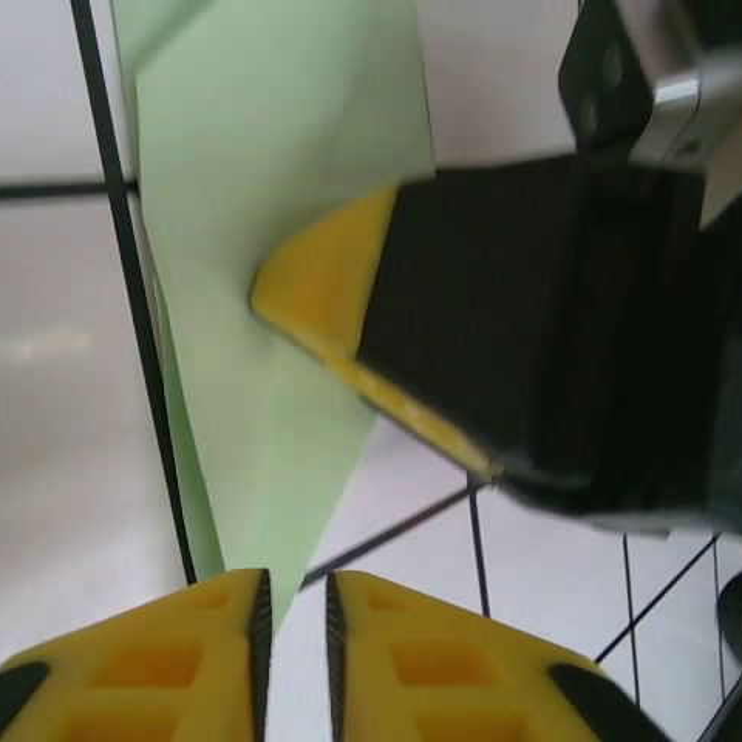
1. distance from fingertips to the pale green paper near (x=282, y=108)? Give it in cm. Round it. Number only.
11
